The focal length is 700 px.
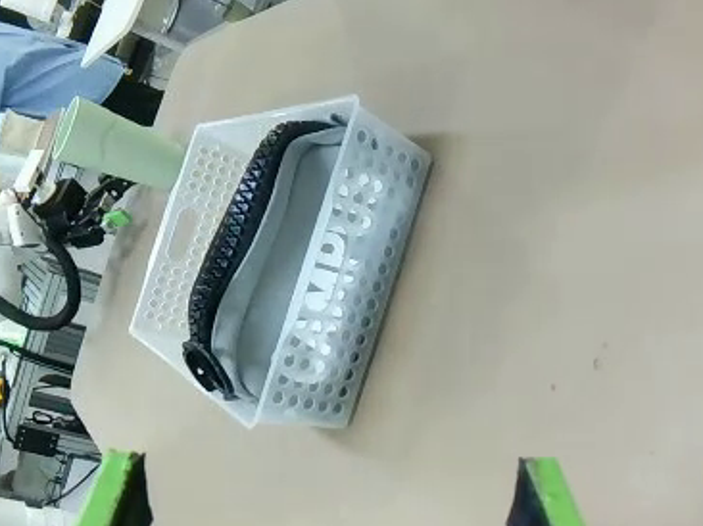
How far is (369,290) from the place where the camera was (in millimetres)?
438

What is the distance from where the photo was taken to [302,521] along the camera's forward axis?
1.671ft

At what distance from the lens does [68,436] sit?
1.975 meters

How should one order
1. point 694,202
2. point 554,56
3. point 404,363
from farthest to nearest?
point 404,363 → point 554,56 → point 694,202

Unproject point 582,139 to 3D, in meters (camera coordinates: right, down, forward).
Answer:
(0.125, -0.066, 0.361)

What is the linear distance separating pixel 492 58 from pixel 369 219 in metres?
0.141

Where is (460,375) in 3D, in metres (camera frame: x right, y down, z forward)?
(0.065, 0.066, 0.407)

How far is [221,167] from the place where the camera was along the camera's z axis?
0.619 m

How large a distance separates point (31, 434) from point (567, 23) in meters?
1.985

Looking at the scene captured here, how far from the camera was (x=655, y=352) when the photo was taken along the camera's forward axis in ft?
0.951

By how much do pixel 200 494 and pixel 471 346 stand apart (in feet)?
1.197

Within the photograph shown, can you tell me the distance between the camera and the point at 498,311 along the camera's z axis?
0.392m

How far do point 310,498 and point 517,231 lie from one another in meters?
0.261

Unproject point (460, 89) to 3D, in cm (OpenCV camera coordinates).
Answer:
(7.7, -12.1, 47.8)

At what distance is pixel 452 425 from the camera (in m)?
0.400

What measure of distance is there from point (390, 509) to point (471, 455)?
0.085 meters

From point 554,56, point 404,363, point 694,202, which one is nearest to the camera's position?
point 694,202

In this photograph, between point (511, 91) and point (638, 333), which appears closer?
point (638, 333)

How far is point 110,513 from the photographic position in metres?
0.131

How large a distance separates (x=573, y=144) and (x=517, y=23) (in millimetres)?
114

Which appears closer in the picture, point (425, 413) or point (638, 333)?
point (638, 333)

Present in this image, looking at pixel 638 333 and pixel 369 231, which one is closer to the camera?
pixel 638 333

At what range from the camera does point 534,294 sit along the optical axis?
0.369m
